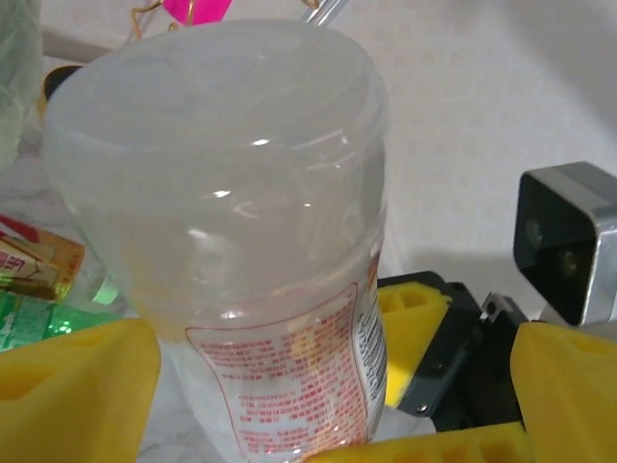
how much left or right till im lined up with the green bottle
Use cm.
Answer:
22.8 left
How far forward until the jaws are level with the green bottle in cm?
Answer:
15.2
